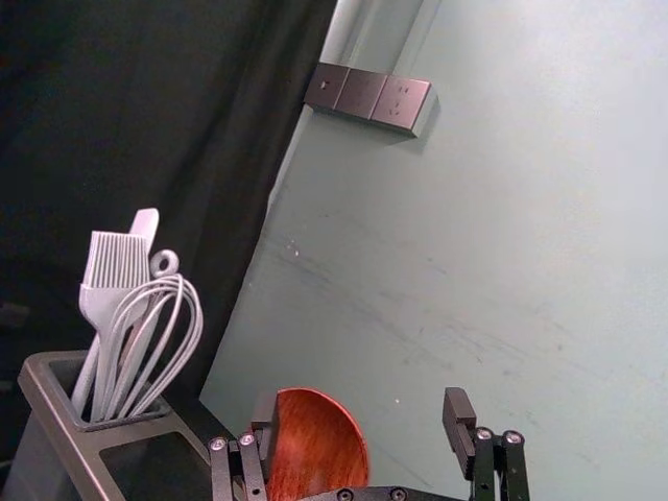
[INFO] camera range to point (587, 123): 59.4 centimeters
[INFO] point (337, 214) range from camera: 81.4 centimeters
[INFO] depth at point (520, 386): 61.0 centimeters
